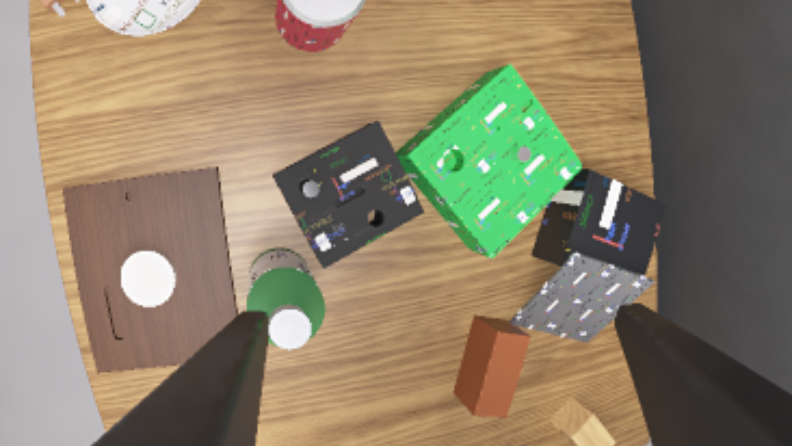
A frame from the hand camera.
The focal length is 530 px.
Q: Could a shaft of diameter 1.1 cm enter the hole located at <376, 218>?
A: yep
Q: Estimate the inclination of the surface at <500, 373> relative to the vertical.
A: 89°
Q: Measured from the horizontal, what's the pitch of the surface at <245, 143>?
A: 0°
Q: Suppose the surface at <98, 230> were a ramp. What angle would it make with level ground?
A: 0°
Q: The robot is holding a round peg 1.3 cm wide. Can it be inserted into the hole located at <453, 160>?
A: yep
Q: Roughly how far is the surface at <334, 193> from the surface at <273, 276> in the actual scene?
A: 11.5 cm
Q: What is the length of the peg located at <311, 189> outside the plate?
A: 4.1 cm
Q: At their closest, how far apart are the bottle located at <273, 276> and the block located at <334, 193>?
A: 1.2 cm
